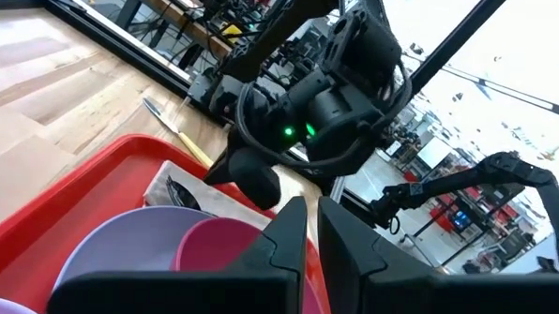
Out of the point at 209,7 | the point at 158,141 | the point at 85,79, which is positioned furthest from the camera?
the point at 209,7

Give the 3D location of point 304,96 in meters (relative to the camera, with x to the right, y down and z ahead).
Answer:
(0.027, -0.066, 0.331)

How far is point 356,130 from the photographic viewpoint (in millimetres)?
272

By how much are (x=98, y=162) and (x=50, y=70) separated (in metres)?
0.222

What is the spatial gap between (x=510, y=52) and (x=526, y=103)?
0.703 metres

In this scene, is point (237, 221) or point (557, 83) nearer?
point (237, 221)

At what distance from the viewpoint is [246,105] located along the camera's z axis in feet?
1.078

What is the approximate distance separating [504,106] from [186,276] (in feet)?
16.978

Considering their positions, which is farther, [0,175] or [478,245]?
[478,245]

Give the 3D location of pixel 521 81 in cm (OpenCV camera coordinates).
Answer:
(324.4, -102.1, 396.5)

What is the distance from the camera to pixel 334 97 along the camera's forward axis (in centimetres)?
29.6

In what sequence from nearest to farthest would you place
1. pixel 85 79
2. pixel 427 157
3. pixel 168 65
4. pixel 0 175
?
pixel 0 175, pixel 85 79, pixel 168 65, pixel 427 157

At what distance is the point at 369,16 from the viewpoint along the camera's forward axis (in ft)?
0.981

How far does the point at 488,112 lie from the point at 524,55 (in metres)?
0.819

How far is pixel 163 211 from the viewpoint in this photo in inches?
12.85

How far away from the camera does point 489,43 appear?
13.257ft

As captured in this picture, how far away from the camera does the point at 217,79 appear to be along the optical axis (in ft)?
2.344

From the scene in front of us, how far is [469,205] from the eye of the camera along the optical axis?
3.700 metres

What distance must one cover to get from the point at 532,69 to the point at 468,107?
84.3 cm

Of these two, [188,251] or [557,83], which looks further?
[557,83]

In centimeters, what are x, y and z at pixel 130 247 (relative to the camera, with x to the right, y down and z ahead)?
(-14.0, 8.6, 28.7)

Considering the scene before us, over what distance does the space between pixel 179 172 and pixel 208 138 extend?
0.624ft

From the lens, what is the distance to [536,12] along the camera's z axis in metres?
3.425
